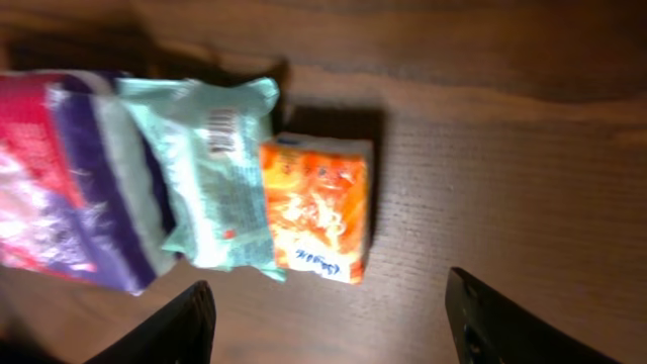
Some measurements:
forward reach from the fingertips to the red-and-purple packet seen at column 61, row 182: 77 mm
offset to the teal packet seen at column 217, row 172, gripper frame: 52 mm left, 7 mm up, 79 mm forward
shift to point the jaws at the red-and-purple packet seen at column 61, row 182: 132 mm left, 2 mm up
